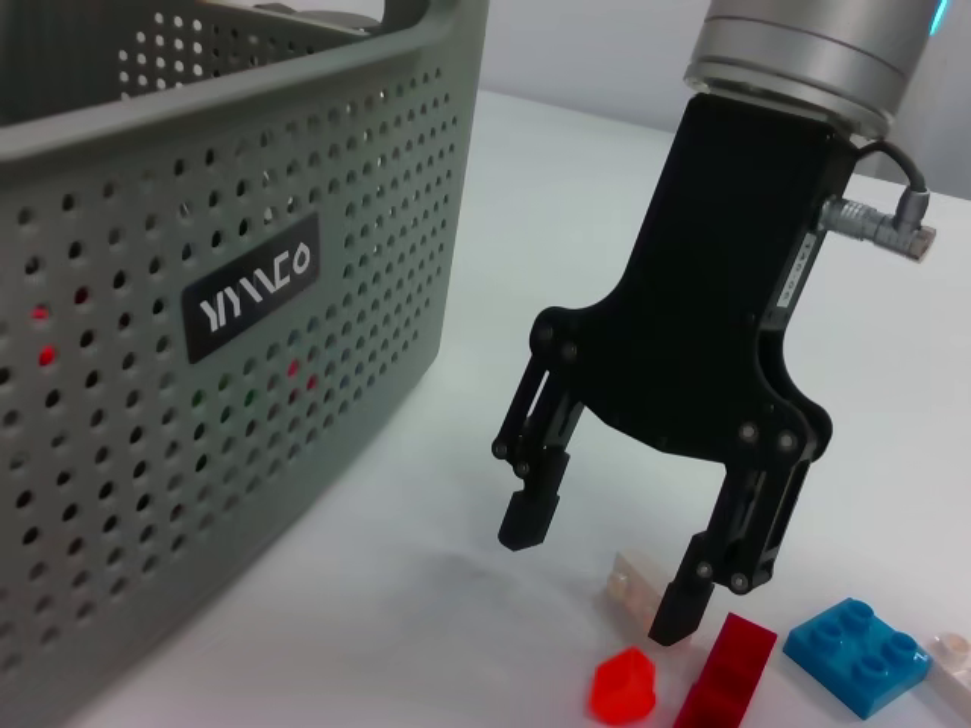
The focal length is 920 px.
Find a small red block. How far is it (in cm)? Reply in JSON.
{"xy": [622, 684], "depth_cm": 26.3}
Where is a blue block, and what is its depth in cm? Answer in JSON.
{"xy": [853, 657], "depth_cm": 28.7}
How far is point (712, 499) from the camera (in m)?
0.357
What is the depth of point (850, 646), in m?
0.291
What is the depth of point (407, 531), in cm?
32.3
